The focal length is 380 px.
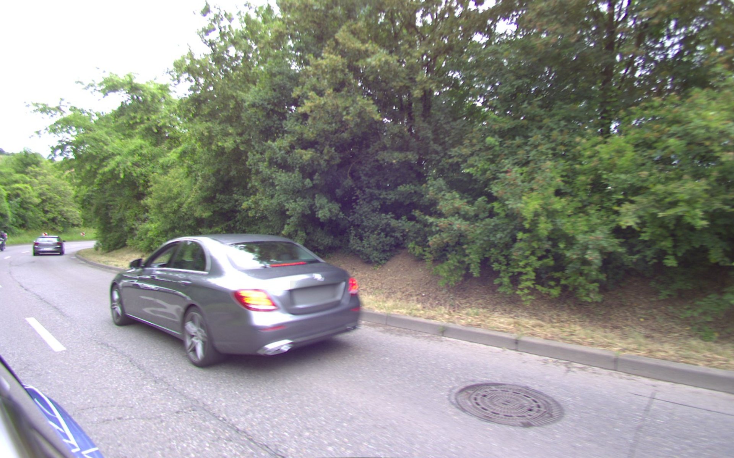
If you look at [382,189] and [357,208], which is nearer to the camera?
[382,189]

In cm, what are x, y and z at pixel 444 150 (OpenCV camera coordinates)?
(173, -157, 793)

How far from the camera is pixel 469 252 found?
23.6ft

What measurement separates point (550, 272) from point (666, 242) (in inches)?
62.0

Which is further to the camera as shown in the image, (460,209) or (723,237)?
(460,209)

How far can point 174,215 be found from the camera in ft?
62.0

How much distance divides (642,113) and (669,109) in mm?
478

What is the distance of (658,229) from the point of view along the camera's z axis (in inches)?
220

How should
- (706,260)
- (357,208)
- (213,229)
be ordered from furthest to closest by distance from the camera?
(213,229) → (357,208) → (706,260)

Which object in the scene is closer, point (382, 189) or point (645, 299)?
point (645, 299)

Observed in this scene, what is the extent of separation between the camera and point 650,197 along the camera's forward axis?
4.50 meters

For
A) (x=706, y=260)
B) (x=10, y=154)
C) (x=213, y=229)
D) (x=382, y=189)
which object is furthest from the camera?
(x=10, y=154)

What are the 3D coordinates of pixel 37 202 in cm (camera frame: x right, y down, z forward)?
(-4303, -320, 5065)

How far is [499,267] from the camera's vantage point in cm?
724

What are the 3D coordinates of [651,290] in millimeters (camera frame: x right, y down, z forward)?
(4182, 883, 5486)

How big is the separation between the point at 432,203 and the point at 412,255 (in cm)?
134

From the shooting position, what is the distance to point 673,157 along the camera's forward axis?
502cm

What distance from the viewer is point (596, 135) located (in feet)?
19.2

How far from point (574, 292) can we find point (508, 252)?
112 centimetres

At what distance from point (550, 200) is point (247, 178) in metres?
10.0

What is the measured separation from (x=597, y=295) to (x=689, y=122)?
8.28 ft

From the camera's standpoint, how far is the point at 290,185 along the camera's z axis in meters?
9.16

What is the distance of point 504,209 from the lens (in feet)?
22.1
